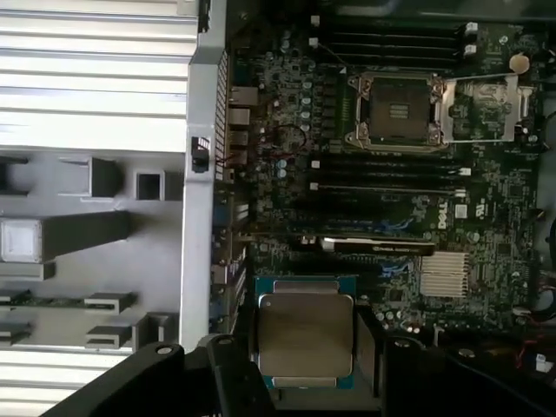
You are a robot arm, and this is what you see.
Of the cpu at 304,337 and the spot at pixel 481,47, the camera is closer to the cpu at 304,337.
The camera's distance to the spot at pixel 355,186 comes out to 33.7cm.
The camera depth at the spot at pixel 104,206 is 36.0cm.
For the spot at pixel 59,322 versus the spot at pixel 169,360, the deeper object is the spot at pixel 59,322.
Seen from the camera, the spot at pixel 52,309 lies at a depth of 34.3cm.
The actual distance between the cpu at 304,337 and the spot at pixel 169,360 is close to 7.4cm.
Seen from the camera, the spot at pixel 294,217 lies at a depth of 34.2cm.
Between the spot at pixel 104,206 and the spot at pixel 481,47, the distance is 41.4cm.
